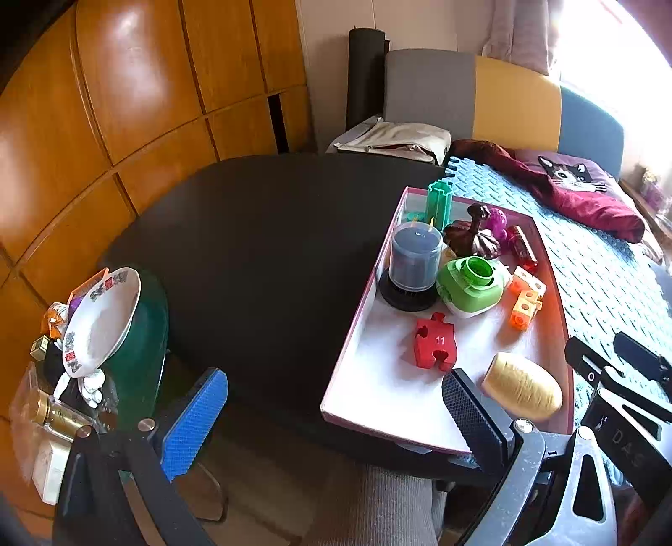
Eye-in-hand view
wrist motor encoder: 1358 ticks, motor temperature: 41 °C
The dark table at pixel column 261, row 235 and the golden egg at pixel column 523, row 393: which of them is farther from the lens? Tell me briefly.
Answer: The dark table is deeper.
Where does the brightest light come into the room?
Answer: From the top right corner.
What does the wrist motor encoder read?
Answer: 1358 ticks
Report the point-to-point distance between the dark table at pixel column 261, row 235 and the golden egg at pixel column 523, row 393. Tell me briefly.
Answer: It's about 375 millimeters.
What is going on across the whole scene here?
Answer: A dark rounded table stands in the middle of a room, with a tray of mixed toys and containers on it and black gripper parts near the bottom. To the left, a small green side table holds a white dish and other clutter in front of wood panelling. Behind on the right is a bed with a light blue textured cover, a dark red blanket and a grey, yellow and blue headboard.
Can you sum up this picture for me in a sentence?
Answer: A robot's black grippers are beside a dark table holding a tray of small colourful objects, in a room with wooden wall panels and a bed.
